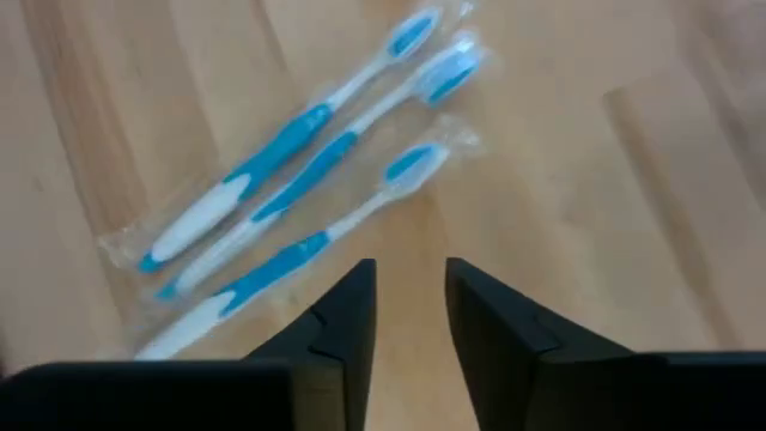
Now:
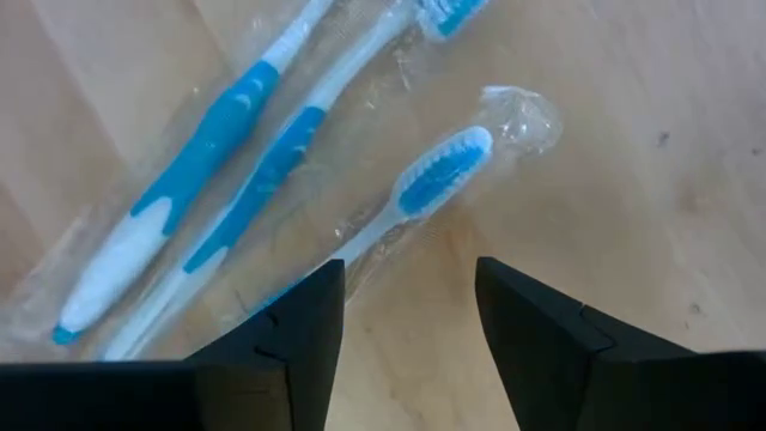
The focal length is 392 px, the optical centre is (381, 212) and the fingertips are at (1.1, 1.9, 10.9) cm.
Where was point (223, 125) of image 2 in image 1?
[295, 134]
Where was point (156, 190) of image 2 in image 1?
[243, 168]
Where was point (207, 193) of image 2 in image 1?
[275, 175]
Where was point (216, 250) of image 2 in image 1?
[275, 210]
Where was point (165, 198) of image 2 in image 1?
[248, 174]
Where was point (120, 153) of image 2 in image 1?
[219, 144]
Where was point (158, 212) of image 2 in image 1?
[241, 183]
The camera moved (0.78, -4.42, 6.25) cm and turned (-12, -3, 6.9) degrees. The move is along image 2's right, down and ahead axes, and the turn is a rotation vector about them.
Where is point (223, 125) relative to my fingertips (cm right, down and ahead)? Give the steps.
Same point in image 1: (295, 134)
Lens distortion: small
With the camera's turn undone = (295, 134) rotated by (12, 3, -6.9) degrees = (297, 56)
Shift in x = 297 - 223 = 74 px
Pixels from centre = 297 - 381 = -84 px
Depth = (focal length · move right - pixels from centre · move ahead) / shift = (392 · 0.78 - (-84) · 6.25) / 74 = (305.76 - (-525)) / 74 = 830.76 / 74 = 11.2 cm
Right of the camera = (x - centre x) · depth / focal length = (223 - 381) · 11.2 / 392 = -4.5 cm
Down from the camera = (y - centre y) · depth / focal length = (125 - 212) · 11.2 / 392 = -2.5 cm
From the fingertips = (right, down, depth) - fingertips = (-4.5, -2.5, 11.2) - (1.1, 1.9, 10.9) = (-5.6, -4.4, 0.3) cm
Between the fingers? no
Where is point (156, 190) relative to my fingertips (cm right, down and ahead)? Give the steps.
Same point in image 1: (243, 168)
Lens distortion: small
With the camera's turn undone = (243, 168) rotated by (12, 3, -6.9) degrees = (251, 100)
Shift in x = 251 - 156 = 95 px
Pixels from centre = 251 - 381 = -130 px
Depth = (focal length · move right - pixels from centre · move ahead) / shift = (392 · 0.78 - (-130) · 6.25) / 95 = (305.76 - (-812.5)) / 95 = 1118.26 / 95 = 11.8 cm
Right of the camera = (x - centre x) · depth / focal length = (156 - 381) · 11.8 / 392 = -6.8 cm
Down from the camera = (y - centre y) · depth / focal length = (190 - 212) · 11.8 / 392 = -0.7 cm
From the fingertips = (right, down, depth) - fingertips = (-6.8, -0.7, 11.8) - (1.1, 1.9, 10.9) = (-7.9, -2.6, 0.9) cm
Between the fingers? no
